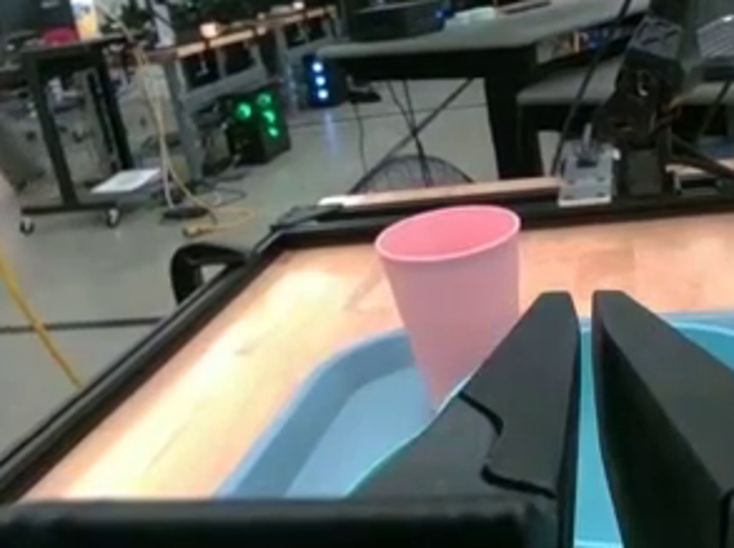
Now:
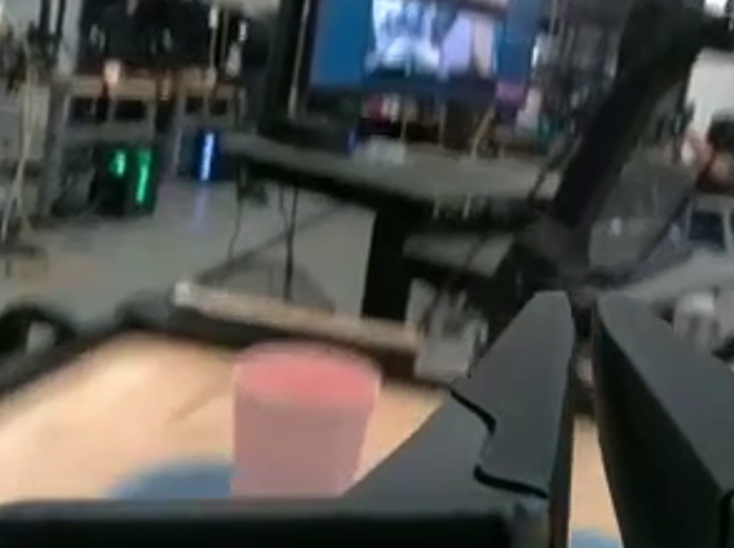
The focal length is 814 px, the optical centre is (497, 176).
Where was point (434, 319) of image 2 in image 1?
[566, 158]
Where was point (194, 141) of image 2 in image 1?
[304, 71]
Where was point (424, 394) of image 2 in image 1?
[574, 230]
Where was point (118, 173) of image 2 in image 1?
[246, 117]
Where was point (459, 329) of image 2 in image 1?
[592, 159]
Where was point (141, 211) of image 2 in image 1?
[279, 148]
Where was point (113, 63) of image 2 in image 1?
[208, 23]
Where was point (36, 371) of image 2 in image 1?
[216, 302]
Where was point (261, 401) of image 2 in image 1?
[408, 268]
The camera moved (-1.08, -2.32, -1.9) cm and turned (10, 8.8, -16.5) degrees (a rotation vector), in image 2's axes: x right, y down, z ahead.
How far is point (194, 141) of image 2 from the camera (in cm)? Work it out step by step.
Same point in image 1: (304, 71)
Lens distortion: small
With the camera's turn undone = (304, 71) rotated by (-10, -8.8, 16.5) degrees = (190, 140)
Shift in x = 190 - 194 = -4 px, too small to triangulate
Estimated depth ≈ 516.9 cm
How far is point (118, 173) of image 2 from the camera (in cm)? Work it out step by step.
Same point in image 1: (246, 117)
Lens distortion: small
With the camera's turn undone = (246, 117) rotated by (-10, -8.8, 16.5) degrees = (113, 167)
Shift in y = 167 - 173 = -6 px, too small to triangulate
Estimated depth ≈ 471.2 cm
